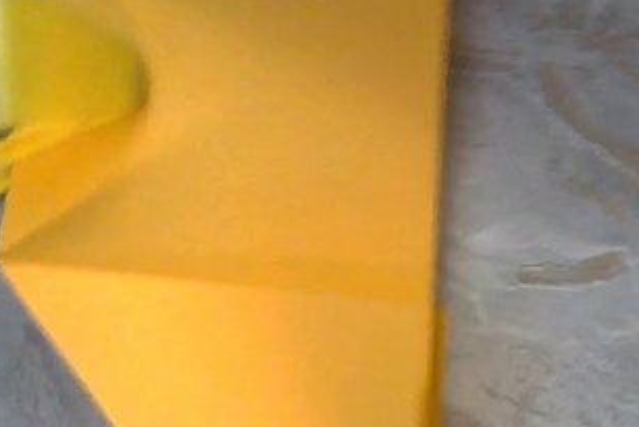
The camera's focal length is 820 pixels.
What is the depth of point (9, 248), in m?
0.179
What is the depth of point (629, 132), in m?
0.176
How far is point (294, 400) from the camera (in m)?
0.169
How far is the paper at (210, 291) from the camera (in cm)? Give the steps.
Real size ≈ 9.3 cm
Endpoints: (11, 283), (434, 300)
Apparent size = √((434 − 11)² + (300 − 283)²) = 423 px
Depth = focal length × real size / apparent size = 820 × 9.3 / 423 = 18.0 cm
